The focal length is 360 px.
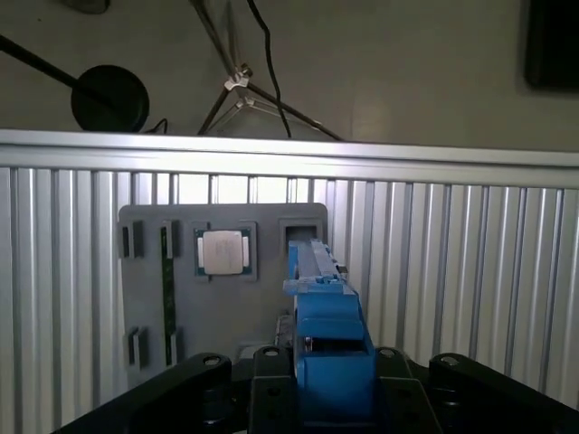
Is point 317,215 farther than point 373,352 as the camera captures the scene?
Yes

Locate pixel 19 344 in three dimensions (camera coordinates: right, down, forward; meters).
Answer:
(-0.277, 0.127, 0.365)

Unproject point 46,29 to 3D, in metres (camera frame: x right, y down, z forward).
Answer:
(-0.771, -0.614, 1.127)

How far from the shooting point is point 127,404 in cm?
8.4

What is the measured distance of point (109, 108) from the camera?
1123 millimetres

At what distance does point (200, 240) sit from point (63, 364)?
200 mm

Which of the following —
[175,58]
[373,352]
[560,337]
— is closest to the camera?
[373,352]

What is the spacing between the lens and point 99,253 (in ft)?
1.184

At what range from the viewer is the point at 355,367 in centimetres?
10.1

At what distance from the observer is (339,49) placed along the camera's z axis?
1.141 meters

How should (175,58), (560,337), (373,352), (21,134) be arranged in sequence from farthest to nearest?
(175,58) → (560,337) → (21,134) → (373,352)

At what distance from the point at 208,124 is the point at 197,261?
0.681 metres

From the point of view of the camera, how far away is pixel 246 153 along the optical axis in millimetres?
358

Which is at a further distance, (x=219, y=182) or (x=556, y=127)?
(x=556, y=127)

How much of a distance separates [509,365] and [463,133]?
0.963 m

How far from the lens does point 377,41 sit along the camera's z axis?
3.749ft

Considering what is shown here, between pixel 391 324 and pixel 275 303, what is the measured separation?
12.2cm

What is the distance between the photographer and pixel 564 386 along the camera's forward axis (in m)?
0.378

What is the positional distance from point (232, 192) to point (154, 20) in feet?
3.449

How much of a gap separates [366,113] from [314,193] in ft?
2.900

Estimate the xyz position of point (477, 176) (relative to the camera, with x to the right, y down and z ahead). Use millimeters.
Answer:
(193, -47, 365)

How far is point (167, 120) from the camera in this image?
1149 millimetres
